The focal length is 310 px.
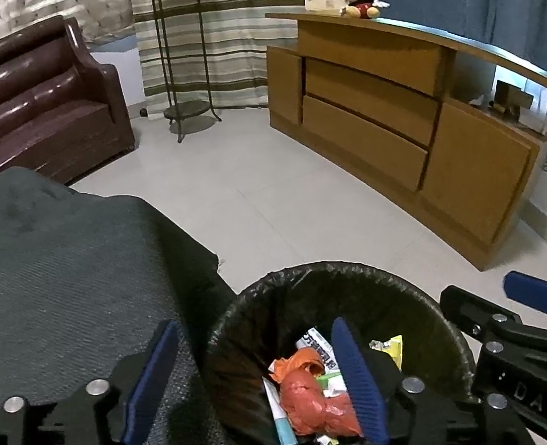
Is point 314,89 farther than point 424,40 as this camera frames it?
Yes

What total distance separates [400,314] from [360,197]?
2.918 feet

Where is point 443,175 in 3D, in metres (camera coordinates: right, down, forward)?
(0.547, -0.158, 0.883)

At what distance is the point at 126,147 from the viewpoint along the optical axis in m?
1.506

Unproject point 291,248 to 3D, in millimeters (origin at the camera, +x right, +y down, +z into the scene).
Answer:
(57, 81, 976)

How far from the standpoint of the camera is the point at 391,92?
2.999 feet

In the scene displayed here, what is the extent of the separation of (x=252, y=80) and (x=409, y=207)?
1.243 meters

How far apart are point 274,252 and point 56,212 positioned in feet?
2.441

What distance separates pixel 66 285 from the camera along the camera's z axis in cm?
15.6

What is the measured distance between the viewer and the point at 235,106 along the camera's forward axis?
187.4cm

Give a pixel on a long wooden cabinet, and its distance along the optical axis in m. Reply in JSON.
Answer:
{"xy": [401, 111], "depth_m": 0.918}

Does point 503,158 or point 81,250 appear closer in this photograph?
point 81,250

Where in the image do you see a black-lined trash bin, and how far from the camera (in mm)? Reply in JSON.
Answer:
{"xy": [351, 270], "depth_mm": 310}

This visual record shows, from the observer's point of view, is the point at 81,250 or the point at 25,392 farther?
the point at 81,250

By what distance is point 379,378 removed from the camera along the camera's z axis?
0.076m

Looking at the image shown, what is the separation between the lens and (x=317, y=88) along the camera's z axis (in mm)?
1217

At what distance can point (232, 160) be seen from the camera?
4.621 ft

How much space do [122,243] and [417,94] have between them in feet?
3.108

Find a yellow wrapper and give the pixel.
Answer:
(391, 345)

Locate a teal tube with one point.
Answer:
(284, 434)

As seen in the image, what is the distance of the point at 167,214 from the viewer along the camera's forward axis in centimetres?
113.1

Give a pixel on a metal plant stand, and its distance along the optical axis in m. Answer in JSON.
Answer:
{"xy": [189, 109], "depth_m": 1.642}

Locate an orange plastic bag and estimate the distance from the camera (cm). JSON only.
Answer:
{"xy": [310, 398], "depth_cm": 24.6}
